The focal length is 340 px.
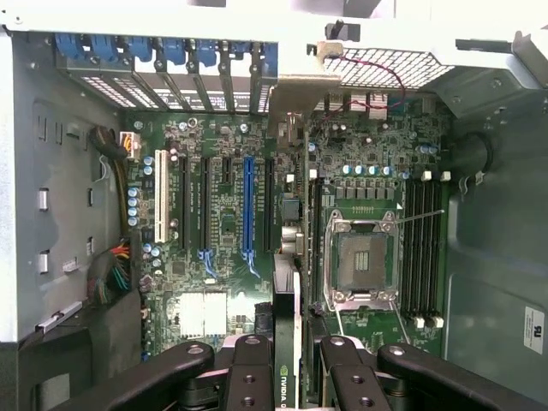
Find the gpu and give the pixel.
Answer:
(290, 290)

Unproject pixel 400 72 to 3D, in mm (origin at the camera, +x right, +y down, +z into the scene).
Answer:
(98, -106, 258)

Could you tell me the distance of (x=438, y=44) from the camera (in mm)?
196

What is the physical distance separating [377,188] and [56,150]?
272 mm

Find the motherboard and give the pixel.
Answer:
(213,247)

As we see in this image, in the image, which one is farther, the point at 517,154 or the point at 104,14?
the point at 517,154

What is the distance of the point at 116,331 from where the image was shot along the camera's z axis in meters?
0.254

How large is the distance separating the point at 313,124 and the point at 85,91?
0.651ft

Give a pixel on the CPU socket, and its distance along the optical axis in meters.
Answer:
[359, 262], 0.342 meters

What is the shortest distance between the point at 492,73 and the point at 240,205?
226 mm

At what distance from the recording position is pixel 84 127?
0.251 m

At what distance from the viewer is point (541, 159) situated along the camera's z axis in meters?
0.231

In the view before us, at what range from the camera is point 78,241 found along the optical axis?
24.6 cm

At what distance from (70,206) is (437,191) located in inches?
12.86

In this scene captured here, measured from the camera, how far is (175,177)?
1.064 feet

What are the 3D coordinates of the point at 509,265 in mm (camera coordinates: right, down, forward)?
(185, 44, 260)

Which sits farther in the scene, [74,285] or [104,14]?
[74,285]

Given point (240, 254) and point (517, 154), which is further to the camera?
point (240, 254)

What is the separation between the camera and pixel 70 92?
23.0 cm

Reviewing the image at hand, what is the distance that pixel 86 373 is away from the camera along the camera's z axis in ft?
0.700
